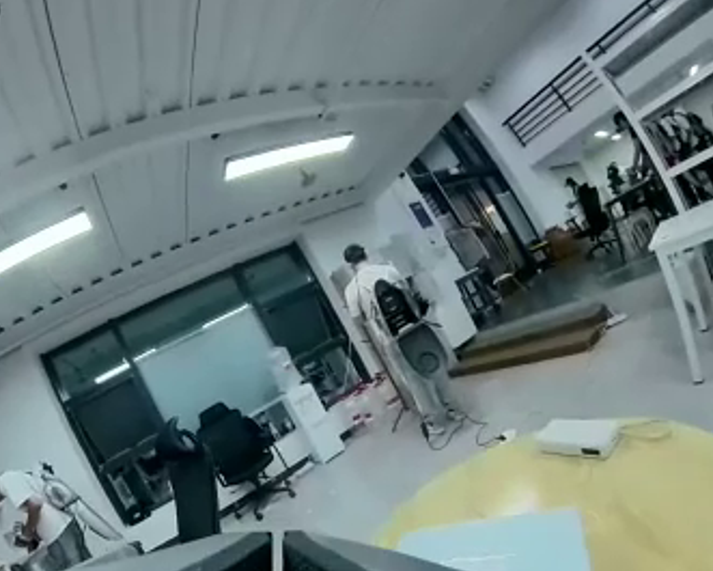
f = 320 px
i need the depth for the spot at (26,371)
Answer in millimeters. About 2576 mm
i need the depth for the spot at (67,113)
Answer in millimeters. About 1565 mm
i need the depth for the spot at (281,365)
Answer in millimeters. About 3663 mm
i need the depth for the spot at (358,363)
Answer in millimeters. About 4911 mm
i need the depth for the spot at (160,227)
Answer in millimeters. About 3308 mm
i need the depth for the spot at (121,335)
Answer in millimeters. About 3541 mm
